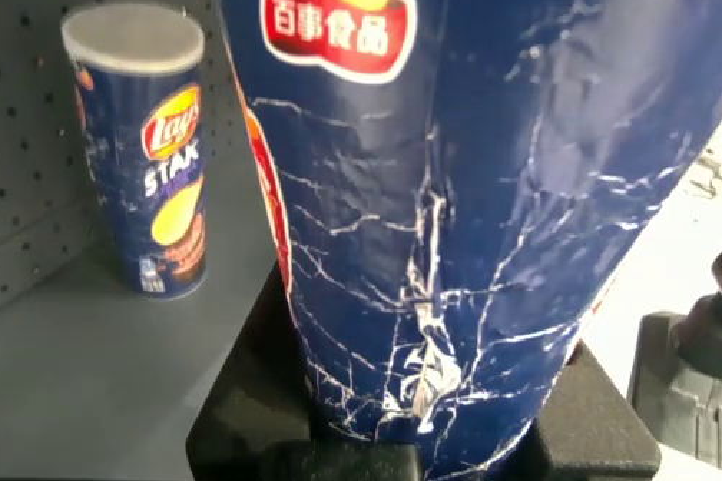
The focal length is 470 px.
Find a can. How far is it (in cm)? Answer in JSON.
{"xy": [132, 39], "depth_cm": 24.5}
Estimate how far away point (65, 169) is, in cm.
32.9
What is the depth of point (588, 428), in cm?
7.3
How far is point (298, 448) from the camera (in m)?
0.07
